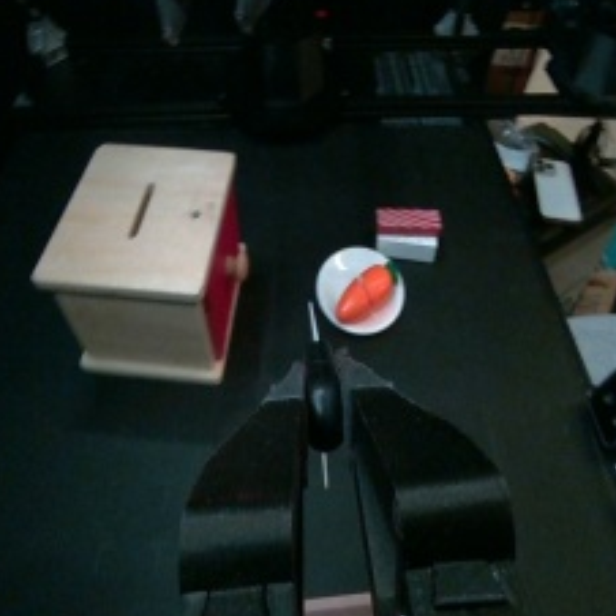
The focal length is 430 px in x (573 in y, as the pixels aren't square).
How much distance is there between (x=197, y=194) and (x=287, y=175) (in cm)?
20.9

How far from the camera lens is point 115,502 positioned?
380mm

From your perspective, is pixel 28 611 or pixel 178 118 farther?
pixel 178 118

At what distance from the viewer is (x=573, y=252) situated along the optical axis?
33.00 inches

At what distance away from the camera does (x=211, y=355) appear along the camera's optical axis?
41.8 cm

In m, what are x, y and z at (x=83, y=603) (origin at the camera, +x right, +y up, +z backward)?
(-0.181, -0.178, -0.341)

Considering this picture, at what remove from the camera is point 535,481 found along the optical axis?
0.387 m

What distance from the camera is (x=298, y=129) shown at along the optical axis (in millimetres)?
621

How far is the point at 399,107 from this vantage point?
661mm

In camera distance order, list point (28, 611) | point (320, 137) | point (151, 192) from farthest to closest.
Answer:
point (320, 137) > point (151, 192) > point (28, 611)

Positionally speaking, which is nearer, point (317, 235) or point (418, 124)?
point (317, 235)

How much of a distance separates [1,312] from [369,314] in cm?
41.3

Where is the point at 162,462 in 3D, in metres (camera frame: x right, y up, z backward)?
(-0.136, -0.108, -0.398)

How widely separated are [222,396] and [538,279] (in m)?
0.381

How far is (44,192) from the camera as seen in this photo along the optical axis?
0.580 metres

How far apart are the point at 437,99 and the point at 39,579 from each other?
0.673 metres

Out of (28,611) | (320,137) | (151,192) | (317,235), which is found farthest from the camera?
(320,137)

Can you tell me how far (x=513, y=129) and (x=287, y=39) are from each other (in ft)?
1.866

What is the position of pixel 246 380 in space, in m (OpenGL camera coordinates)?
(-0.063, -0.056, -0.439)

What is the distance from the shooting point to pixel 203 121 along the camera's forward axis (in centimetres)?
65.4

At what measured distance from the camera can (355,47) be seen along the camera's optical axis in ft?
2.503

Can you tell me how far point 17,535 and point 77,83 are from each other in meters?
0.560

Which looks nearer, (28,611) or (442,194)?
(28,611)
